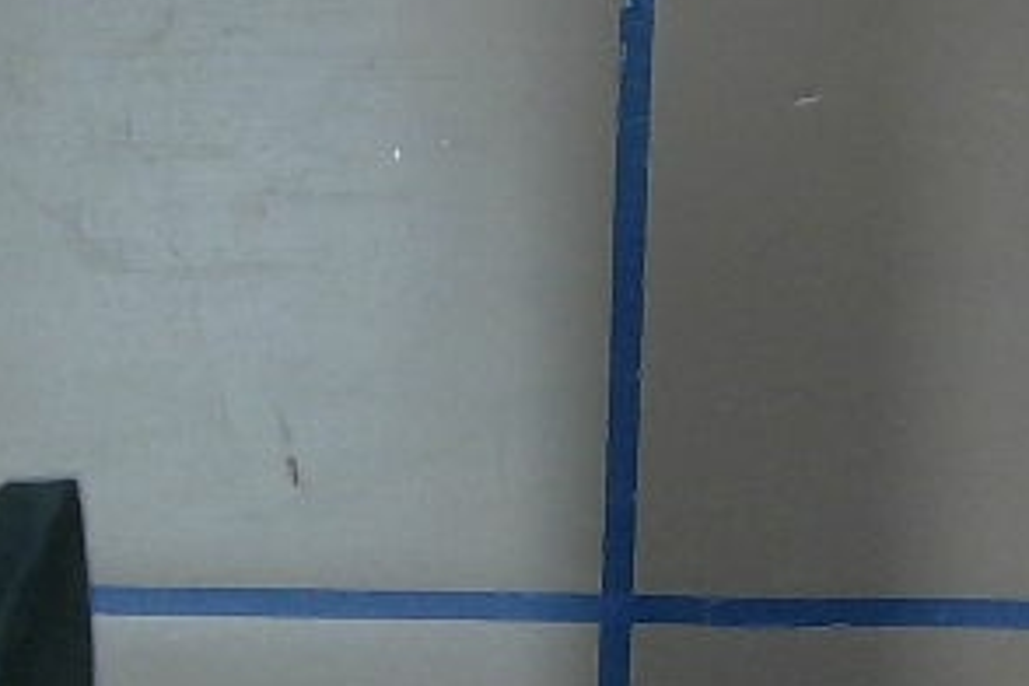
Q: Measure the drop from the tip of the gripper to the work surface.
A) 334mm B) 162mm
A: A)
